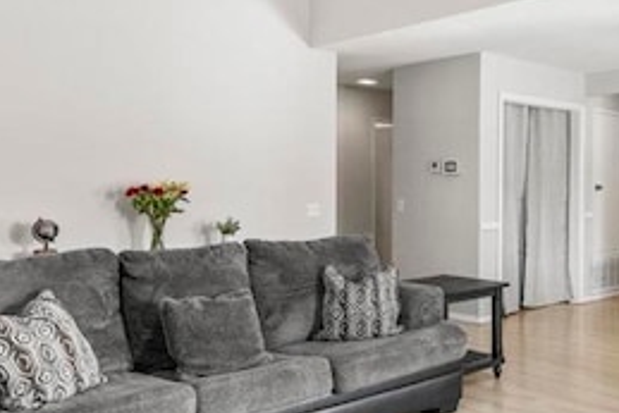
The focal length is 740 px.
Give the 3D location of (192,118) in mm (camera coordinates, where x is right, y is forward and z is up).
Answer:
(-810, 5807, 657)

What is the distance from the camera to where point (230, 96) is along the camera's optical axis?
596 centimetres

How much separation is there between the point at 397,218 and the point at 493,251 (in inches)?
46.6

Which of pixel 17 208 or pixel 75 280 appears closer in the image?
pixel 75 280

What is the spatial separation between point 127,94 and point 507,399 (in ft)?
10.9

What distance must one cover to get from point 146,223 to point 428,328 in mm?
2474

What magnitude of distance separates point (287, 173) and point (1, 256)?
2091mm

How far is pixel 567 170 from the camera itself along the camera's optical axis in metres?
7.23

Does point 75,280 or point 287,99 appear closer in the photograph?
point 75,280

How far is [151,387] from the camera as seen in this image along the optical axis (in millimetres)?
3183

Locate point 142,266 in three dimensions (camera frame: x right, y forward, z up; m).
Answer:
(-0.76, 3.85, -0.28)

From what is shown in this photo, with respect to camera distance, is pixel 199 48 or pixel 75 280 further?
pixel 199 48

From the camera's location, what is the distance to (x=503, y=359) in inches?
193

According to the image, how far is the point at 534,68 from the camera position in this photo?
6.83 m

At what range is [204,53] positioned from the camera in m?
5.85

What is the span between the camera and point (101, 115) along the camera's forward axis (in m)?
5.47

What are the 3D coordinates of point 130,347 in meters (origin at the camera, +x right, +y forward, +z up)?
(-0.79, 3.73, -0.65)

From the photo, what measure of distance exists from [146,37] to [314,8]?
143 cm

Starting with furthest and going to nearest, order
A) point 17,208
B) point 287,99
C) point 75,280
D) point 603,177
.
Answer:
point 603,177
point 287,99
point 17,208
point 75,280

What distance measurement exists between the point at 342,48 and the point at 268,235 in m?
1.69

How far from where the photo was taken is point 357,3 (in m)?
5.87

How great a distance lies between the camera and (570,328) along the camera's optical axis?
6.07m

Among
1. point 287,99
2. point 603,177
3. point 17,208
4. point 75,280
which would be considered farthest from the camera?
point 603,177
